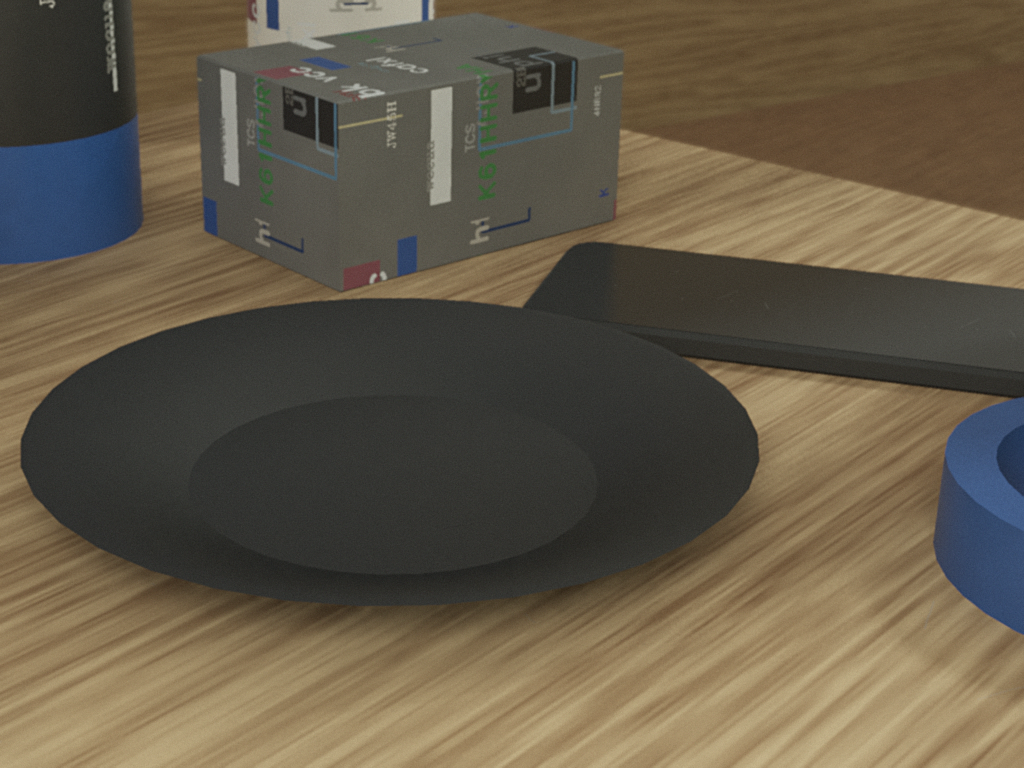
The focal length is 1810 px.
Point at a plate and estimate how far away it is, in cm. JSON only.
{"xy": [389, 451], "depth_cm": 46.8}
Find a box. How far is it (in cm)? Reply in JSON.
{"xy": [407, 145], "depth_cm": 58.6}
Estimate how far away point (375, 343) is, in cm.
51.5
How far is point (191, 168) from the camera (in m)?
0.713
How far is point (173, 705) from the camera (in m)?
0.364
